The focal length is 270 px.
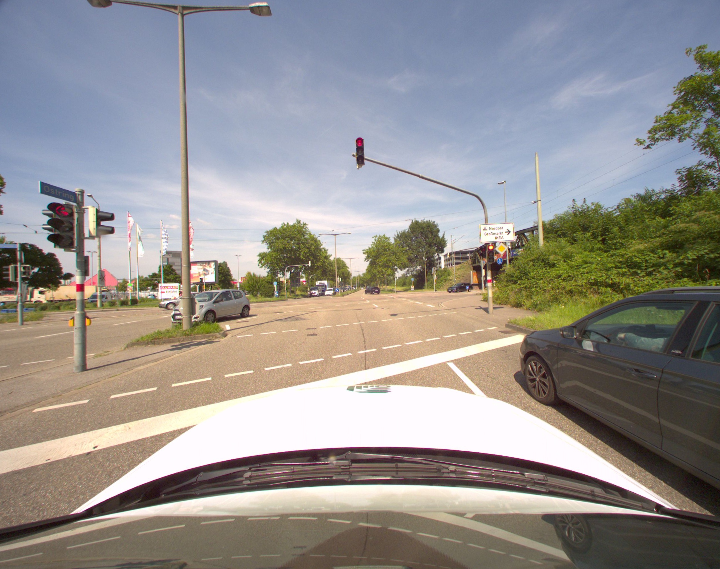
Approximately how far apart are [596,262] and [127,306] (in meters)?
40.2

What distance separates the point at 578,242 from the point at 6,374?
2304 cm

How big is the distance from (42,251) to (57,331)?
134 feet

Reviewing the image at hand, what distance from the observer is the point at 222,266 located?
51775mm

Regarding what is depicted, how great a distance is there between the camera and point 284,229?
45.1 meters

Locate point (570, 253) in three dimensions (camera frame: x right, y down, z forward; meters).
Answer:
(11.19, -1.56, 14.66)

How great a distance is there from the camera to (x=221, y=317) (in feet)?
40.4

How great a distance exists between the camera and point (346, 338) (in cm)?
758

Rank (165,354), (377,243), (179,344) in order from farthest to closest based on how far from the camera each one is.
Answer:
(377,243), (179,344), (165,354)

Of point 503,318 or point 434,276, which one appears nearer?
point 503,318

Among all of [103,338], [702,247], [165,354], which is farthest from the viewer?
[103,338]

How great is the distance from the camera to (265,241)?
46074mm

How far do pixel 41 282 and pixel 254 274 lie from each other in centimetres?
2738

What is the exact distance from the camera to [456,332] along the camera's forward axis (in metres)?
8.09

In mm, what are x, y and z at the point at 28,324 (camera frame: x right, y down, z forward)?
(-17977, 2214, 14403)

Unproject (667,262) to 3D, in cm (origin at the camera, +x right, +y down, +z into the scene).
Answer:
(897, -60, 800)

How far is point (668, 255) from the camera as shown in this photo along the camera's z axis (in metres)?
9.37

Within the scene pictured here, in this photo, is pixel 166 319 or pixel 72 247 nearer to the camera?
pixel 72 247

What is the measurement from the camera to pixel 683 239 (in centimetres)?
913

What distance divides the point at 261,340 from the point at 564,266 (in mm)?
14568

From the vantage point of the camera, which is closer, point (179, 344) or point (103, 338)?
point (179, 344)

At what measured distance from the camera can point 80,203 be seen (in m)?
5.22

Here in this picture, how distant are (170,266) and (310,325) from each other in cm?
6243
